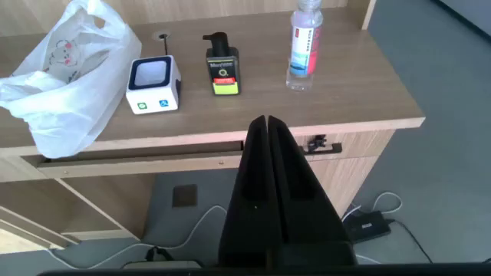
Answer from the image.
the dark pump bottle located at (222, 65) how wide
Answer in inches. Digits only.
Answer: 2.5
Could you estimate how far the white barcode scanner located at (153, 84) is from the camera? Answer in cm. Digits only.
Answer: 50.9
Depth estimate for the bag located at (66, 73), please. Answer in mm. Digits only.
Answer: 580
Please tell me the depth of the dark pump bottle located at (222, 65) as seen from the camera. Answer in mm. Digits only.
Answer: 503
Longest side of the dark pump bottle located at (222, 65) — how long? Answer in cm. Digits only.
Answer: 13.5
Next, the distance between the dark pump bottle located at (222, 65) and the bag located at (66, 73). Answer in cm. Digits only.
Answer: 38.2
